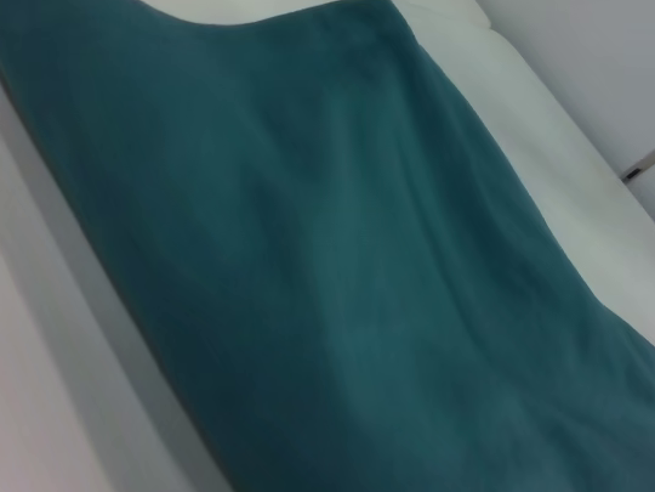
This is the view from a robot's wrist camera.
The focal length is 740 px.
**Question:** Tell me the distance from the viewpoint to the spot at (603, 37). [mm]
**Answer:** about 708 millimetres

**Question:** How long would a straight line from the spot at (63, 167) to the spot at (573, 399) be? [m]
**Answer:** about 0.235 metres

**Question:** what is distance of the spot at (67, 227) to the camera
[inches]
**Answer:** about 8.7 inches

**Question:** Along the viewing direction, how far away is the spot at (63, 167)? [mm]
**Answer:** about 226 millimetres

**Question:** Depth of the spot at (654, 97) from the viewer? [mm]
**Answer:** about 690 millimetres

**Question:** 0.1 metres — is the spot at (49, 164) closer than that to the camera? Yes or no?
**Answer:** no

